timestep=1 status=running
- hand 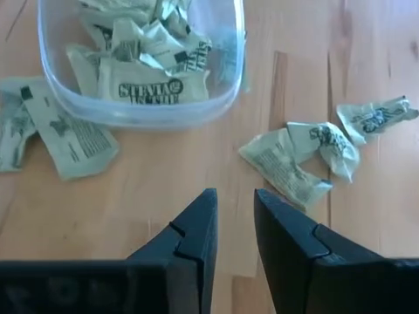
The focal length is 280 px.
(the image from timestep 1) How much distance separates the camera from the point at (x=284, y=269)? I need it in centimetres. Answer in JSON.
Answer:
{"estimate_cm": 7.7}
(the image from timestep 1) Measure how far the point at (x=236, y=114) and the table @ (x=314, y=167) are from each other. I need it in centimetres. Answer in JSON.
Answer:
{"estimate_cm": 6.2}
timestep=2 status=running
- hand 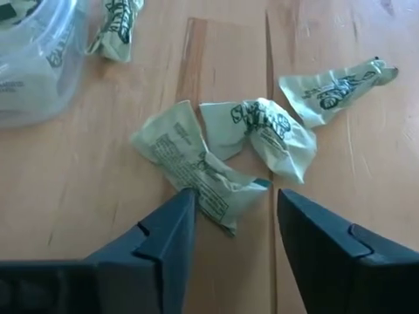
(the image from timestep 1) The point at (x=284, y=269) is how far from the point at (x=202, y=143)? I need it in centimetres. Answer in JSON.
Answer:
{"estimate_cm": 10.7}
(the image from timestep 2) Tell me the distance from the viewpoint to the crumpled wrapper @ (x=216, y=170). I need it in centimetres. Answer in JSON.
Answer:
{"estimate_cm": 10.9}
